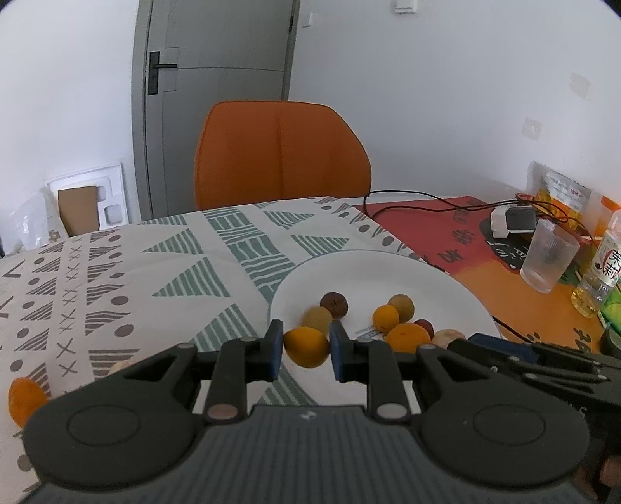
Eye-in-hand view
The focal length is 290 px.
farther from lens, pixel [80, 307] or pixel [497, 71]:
Pixel [497, 71]
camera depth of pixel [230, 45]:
120 cm
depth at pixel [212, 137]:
57 cm
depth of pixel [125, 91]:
106 cm
